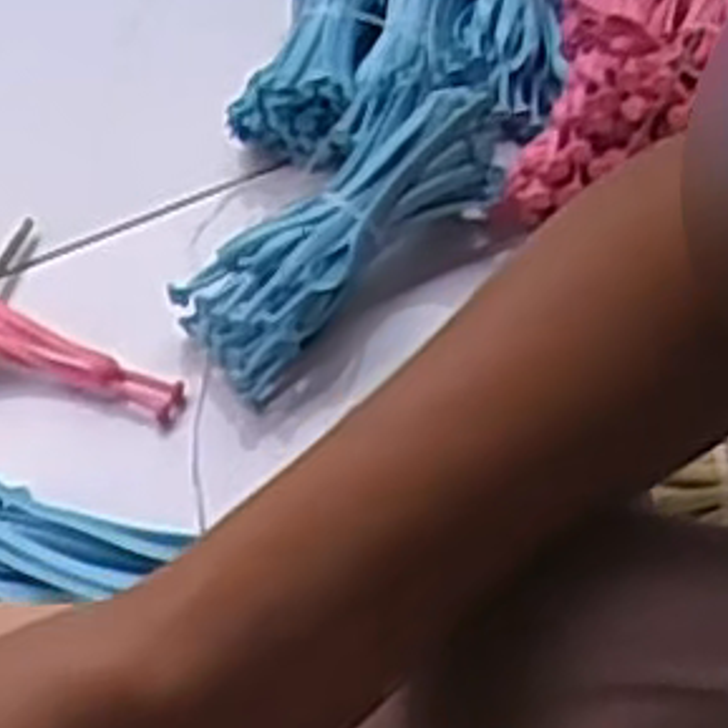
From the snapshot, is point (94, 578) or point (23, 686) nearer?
point (23, 686)

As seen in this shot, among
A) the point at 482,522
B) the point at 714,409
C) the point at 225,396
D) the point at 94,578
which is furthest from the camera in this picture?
the point at 225,396

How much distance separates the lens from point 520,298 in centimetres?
33.5

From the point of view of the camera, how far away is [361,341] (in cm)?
89.7

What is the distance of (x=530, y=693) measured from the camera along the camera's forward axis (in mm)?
317

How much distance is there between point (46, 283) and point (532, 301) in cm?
62.2

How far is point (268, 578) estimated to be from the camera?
27.3 cm

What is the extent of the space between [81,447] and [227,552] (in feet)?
1.929

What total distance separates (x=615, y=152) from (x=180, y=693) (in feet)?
2.152

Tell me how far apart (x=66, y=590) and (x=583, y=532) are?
1.586 ft

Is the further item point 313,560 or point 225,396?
point 225,396

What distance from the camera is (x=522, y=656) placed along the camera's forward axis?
12.50 inches

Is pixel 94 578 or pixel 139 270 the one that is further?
pixel 139 270

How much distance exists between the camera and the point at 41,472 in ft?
2.770

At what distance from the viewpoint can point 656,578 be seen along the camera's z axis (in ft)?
1.115

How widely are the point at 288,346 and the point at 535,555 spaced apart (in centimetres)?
52.9

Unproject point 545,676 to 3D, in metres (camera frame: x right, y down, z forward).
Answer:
(0.036, 0.062, 0.319)

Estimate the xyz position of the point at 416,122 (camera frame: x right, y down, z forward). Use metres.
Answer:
(0.029, -0.134, 0.875)

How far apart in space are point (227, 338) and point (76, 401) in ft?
0.310

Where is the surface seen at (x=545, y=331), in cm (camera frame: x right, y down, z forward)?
(3.8, -0.7, 33.1)

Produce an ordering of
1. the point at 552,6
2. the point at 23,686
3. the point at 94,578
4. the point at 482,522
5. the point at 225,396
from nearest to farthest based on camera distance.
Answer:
the point at 23,686 < the point at 482,522 < the point at 94,578 < the point at 225,396 < the point at 552,6

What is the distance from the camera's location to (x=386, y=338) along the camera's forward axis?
908 millimetres

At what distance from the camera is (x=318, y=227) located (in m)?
0.866
